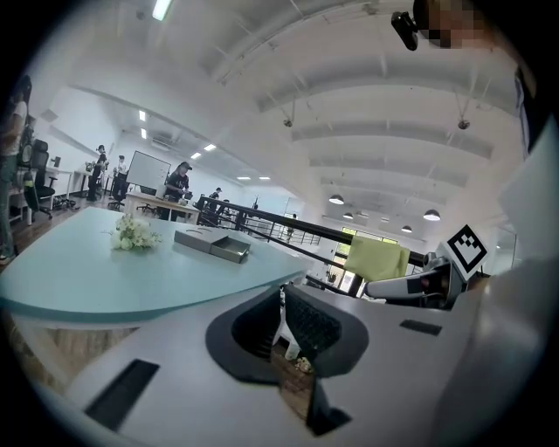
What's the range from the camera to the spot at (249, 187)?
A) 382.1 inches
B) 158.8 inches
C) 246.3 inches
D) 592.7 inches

C

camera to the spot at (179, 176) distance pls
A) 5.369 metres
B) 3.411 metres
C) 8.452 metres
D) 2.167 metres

D

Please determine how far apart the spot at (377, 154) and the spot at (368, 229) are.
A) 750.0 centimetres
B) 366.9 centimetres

B

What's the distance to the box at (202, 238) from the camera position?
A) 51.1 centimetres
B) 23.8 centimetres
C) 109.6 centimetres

A

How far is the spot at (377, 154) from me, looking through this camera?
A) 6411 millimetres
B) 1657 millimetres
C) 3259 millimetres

C

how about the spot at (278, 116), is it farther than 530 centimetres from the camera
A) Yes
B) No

B

